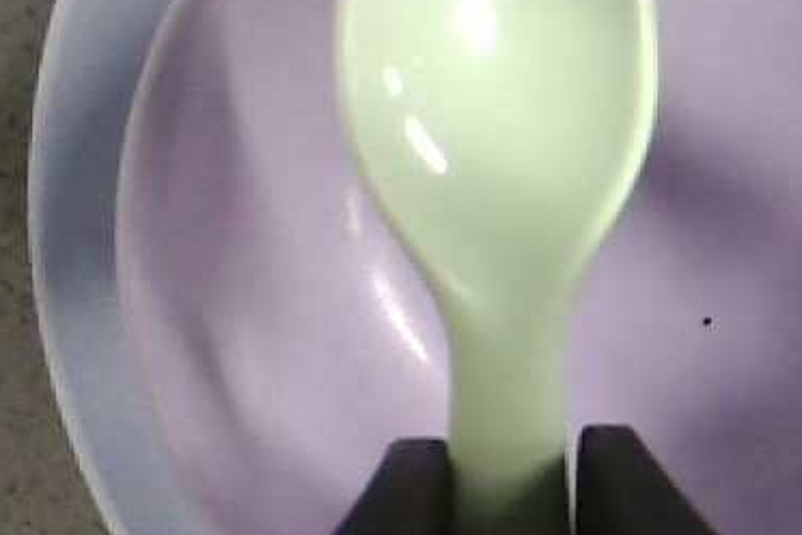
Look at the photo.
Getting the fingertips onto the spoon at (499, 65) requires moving 0.001 meters left, 0.050 meters up and 0.002 meters forward.
